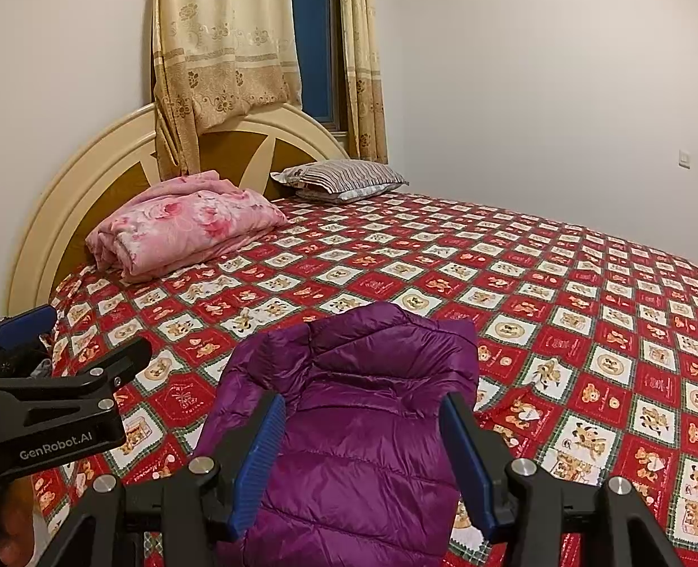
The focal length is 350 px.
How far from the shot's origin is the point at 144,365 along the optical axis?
16.5 centimetres

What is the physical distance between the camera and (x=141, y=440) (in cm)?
33.3

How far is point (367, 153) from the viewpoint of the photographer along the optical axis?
6.556ft

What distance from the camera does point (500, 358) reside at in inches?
19.12

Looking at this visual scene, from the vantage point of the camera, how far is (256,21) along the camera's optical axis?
1206 mm

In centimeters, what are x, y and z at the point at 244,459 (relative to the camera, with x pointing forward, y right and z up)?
(8.7, -3.0, -5.0)

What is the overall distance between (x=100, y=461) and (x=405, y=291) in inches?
24.18

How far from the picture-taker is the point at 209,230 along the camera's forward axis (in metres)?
0.89

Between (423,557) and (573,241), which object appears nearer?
(423,557)

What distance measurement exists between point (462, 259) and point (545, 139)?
160.1 cm

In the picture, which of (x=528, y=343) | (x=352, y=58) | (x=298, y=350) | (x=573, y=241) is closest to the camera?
(x=298, y=350)

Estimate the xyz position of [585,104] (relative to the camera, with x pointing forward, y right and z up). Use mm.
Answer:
(1561, 1440, 1148)

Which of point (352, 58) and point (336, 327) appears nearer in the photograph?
point (336, 327)

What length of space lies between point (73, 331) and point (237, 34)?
4.276 feet

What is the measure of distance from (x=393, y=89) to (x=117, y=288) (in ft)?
7.39

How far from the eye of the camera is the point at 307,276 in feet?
2.59

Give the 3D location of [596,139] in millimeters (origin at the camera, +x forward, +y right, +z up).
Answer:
(1606, 1511, 931)

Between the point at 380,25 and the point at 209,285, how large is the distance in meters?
2.25

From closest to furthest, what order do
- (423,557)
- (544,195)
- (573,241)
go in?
(423,557), (573,241), (544,195)

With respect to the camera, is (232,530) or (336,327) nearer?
(232,530)

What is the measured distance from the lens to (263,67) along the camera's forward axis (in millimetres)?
1338

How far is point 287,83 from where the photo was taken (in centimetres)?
152.9

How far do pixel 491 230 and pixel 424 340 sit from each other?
87.8 cm
